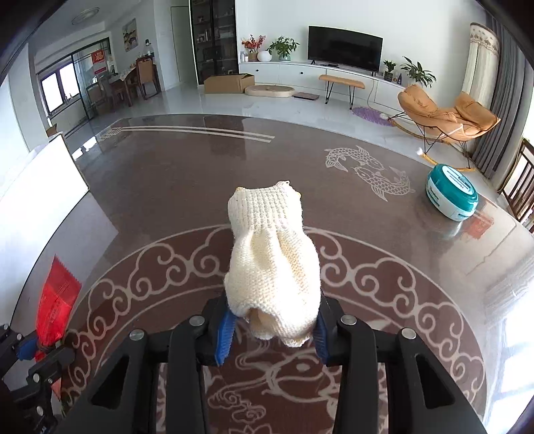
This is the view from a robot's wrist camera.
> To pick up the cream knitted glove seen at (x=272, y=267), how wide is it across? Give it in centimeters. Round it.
4
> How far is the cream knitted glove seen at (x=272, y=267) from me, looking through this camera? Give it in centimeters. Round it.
9
